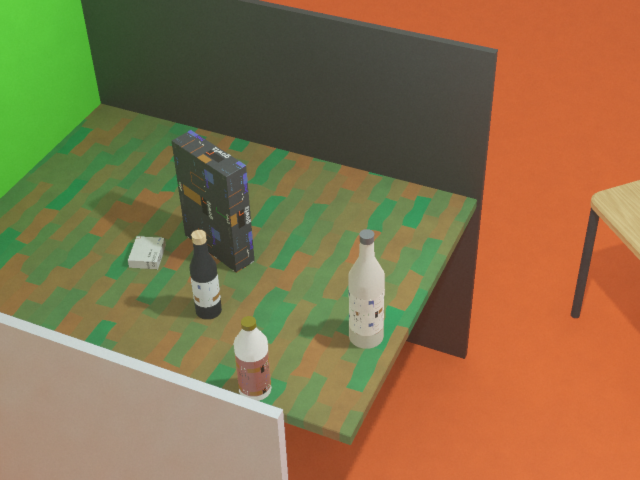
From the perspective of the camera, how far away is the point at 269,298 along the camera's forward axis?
2.433 m

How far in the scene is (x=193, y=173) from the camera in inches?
94.94

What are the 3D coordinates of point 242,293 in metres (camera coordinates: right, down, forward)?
(-0.180, 0.125, 2.447)

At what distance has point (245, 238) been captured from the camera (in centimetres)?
246.0

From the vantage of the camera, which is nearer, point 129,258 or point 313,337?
point 313,337

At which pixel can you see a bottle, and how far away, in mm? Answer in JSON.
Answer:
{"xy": [366, 296], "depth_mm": 2202}

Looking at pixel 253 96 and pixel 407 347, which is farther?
pixel 407 347

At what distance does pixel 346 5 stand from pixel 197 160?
2479mm

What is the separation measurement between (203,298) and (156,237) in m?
0.296

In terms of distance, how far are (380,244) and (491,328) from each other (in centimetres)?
75.4

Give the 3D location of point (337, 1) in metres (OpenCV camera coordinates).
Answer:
(0.078, -1.063, 4.687)

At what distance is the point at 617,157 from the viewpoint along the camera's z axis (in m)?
3.785

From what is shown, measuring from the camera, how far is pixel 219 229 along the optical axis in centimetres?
245.3

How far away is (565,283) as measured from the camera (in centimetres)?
330.6

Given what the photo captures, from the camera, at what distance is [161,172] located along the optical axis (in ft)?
9.185

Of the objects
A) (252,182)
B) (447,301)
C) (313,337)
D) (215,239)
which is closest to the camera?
(313,337)

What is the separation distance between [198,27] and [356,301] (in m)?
0.927

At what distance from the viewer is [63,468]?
2.061 meters
